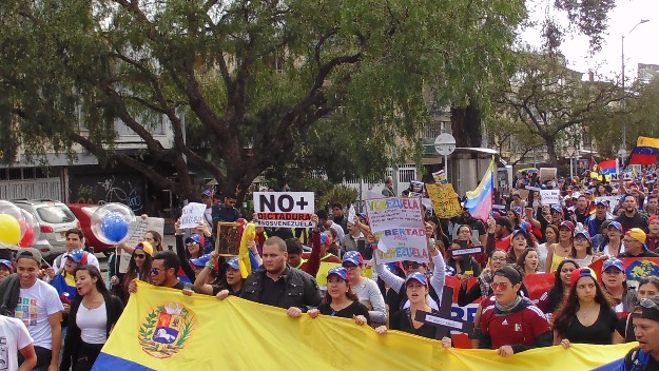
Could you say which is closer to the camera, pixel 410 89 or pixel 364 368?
pixel 364 368

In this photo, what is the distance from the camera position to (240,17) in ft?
66.6

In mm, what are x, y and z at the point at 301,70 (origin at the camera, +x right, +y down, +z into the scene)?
(-665, -2705, 21544)

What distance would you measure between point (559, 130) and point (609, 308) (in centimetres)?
3882

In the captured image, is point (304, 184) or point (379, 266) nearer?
point (379, 266)

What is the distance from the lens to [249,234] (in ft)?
30.7

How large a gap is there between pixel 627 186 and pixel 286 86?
1334cm

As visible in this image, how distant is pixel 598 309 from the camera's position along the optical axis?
693 cm

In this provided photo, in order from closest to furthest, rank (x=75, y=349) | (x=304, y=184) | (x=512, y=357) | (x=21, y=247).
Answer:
(x=512, y=357)
(x=75, y=349)
(x=21, y=247)
(x=304, y=184)

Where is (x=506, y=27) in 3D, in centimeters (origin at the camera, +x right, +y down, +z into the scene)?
(395, -351, 2047)

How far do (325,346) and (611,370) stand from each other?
224 cm

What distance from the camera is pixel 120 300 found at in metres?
8.62

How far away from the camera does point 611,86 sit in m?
43.5

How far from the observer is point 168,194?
1540 inches

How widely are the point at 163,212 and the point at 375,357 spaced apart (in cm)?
3153

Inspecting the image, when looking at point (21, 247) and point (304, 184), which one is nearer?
point (21, 247)

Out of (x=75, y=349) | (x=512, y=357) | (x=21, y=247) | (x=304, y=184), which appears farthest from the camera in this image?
(x=304, y=184)

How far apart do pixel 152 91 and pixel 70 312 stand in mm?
13978

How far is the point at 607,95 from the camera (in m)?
43.7

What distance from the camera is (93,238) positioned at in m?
24.1

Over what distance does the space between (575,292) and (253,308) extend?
2571mm

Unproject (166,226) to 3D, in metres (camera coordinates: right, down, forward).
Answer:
(-5.96, 1.48, 33.42)

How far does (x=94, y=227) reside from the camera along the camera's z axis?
13.9 metres
